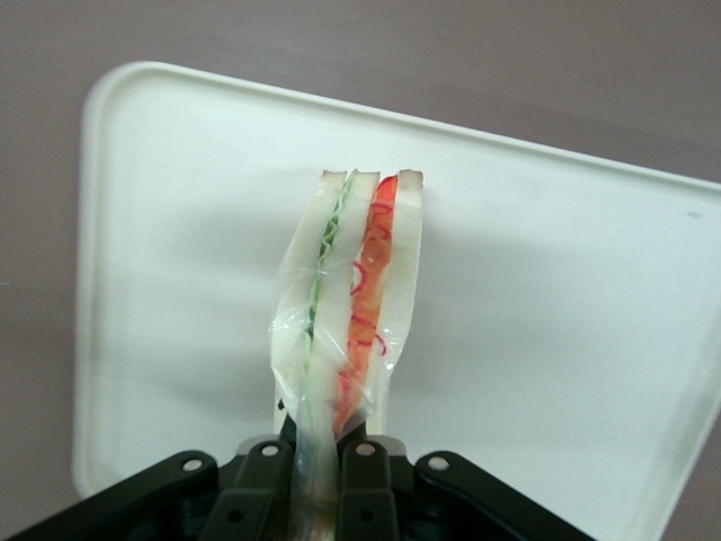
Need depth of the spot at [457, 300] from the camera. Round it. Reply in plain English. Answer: I'd estimate 25 cm.
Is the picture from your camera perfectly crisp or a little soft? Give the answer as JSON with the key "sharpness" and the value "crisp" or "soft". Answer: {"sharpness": "soft"}
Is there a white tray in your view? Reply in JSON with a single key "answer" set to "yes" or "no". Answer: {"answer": "yes"}
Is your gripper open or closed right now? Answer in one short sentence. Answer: My gripper is closed around the wrapped sandwich.
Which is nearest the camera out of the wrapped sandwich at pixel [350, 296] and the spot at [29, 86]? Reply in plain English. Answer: the wrapped sandwich at pixel [350, 296]
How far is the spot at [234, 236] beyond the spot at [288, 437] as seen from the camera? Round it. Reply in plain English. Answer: The spot at [234, 236] is farther by 11 cm.
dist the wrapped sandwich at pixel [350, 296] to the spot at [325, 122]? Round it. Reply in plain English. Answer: About 12 cm, straight-line.
